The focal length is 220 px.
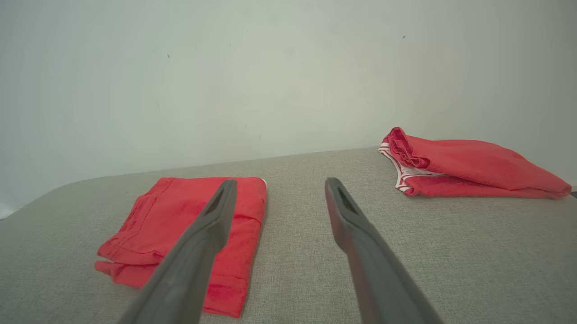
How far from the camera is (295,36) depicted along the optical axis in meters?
0.51

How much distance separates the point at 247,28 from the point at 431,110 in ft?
1.66

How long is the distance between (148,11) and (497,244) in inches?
30.79

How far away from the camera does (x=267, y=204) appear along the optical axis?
0.32 m

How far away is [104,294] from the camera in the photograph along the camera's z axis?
0.774ft

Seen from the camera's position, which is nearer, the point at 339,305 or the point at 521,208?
the point at 339,305

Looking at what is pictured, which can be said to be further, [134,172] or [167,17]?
[134,172]

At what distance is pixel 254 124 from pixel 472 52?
564 millimetres

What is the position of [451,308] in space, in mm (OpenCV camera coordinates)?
(139, 112, 181)

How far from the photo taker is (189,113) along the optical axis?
24.32 inches

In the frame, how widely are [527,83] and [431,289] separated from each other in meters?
0.66

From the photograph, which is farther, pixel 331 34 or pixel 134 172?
pixel 134 172

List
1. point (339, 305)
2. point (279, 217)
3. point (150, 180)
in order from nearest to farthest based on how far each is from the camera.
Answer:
point (339, 305) < point (279, 217) < point (150, 180)

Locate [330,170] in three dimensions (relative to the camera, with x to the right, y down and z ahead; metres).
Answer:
(0.075, -0.014, 0.393)

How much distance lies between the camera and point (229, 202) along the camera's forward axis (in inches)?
3.92

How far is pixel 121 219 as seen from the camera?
1.136 feet

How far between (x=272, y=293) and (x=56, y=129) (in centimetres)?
89.6

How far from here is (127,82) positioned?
588mm

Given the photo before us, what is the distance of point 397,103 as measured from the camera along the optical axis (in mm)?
569

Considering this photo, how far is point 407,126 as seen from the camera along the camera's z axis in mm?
594

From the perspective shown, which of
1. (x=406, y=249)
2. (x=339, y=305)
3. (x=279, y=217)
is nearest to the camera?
(x=339, y=305)

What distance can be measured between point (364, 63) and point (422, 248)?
1.524 feet

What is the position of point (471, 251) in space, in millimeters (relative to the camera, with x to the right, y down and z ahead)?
(191, 77, 223)
